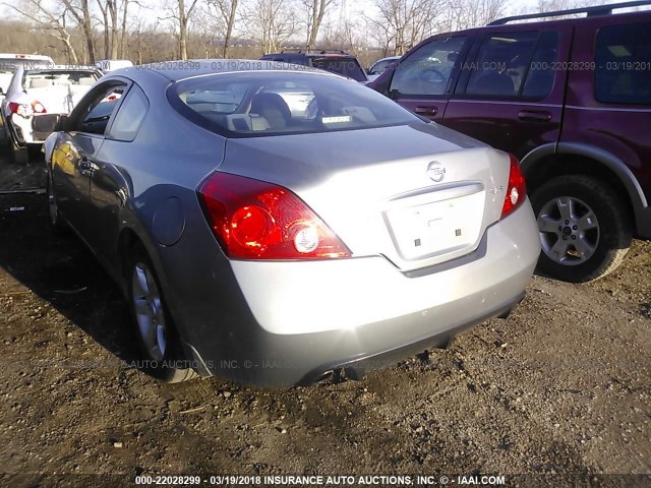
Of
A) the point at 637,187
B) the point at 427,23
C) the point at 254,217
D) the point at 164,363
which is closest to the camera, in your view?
the point at 254,217

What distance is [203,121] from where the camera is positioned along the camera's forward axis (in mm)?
2574

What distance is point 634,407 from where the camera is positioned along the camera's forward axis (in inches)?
104

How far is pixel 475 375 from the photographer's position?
2.90 meters

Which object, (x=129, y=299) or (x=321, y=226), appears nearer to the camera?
(x=321, y=226)

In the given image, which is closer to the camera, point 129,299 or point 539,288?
point 129,299

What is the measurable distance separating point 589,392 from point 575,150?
1.82m

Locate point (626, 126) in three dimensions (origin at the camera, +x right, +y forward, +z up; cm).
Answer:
(193, 359, 75)

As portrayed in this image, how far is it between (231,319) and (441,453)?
1.04 metres

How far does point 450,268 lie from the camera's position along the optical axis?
227 centimetres

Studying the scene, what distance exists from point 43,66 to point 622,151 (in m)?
10.4

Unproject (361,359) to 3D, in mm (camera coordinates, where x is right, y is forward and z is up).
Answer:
(139, 2156, -444)

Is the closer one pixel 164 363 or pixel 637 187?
pixel 164 363

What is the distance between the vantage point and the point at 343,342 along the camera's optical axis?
2.09m

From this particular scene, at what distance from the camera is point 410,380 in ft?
9.34

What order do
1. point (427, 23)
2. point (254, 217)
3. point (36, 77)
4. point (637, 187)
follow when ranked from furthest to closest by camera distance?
point (427, 23), point (36, 77), point (637, 187), point (254, 217)

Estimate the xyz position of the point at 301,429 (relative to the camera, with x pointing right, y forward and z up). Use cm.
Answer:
(-11, 249, -83)

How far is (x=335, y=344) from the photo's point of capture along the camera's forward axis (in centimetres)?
208

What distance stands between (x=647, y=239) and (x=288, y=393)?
101 inches

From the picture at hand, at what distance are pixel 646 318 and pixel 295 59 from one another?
972cm

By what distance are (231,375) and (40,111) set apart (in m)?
7.92

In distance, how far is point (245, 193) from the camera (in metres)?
2.07

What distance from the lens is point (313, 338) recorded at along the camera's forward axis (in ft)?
6.73
